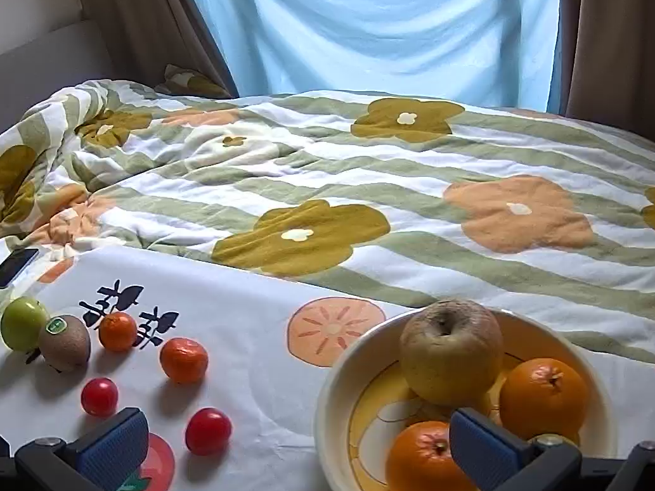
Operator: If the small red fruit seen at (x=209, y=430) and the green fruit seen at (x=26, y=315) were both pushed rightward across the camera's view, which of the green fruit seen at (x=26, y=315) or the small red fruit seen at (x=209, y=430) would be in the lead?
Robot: The small red fruit
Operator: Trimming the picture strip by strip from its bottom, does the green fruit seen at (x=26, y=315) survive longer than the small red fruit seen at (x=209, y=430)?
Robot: Yes
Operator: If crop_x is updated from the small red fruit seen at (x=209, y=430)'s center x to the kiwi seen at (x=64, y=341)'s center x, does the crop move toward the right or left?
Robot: Left
